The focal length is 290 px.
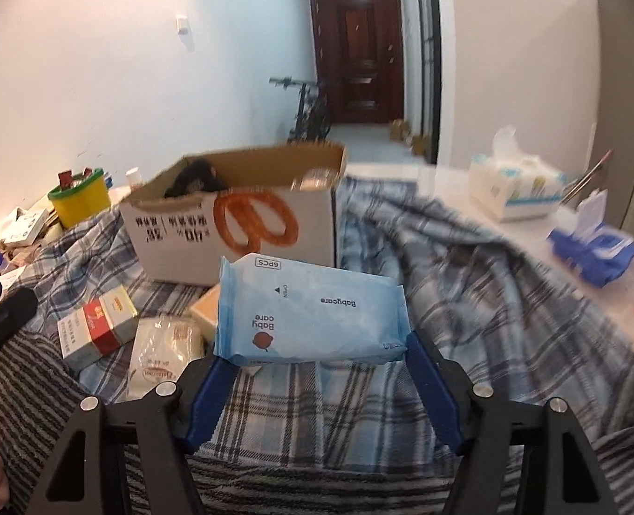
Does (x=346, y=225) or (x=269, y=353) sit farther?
(x=346, y=225)

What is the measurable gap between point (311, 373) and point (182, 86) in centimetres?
139.0

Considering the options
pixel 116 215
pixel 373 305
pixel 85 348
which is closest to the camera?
pixel 373 305

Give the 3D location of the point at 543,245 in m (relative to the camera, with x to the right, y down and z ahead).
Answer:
(0.282, -0.015, 0.275)

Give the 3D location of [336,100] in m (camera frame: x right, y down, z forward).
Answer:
(0.268, -2.209, 3.594)

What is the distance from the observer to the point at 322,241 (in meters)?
0.20

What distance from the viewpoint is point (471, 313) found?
191 mm

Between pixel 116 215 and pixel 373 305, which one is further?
pixel 116 215

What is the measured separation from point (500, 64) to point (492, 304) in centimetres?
144.9

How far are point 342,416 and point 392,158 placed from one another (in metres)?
2.80

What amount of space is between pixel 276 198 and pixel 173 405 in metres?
0.15

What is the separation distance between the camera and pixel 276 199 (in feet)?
0.63

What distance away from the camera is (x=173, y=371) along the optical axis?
0.16m

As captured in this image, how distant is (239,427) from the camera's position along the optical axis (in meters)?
0.15

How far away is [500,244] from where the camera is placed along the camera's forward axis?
222 mm

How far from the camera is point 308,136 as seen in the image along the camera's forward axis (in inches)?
84.75

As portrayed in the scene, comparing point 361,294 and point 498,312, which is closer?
point 361,294

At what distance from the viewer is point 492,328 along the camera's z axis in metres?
0.17

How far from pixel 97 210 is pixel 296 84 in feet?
5.80

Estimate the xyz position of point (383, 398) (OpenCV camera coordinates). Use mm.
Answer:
(38, 82, 148)

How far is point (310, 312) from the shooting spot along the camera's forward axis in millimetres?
102

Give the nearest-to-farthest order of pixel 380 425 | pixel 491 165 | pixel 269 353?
pixel 269 353
pixel 380 425
pixel 491 165

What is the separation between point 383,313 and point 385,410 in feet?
0.24
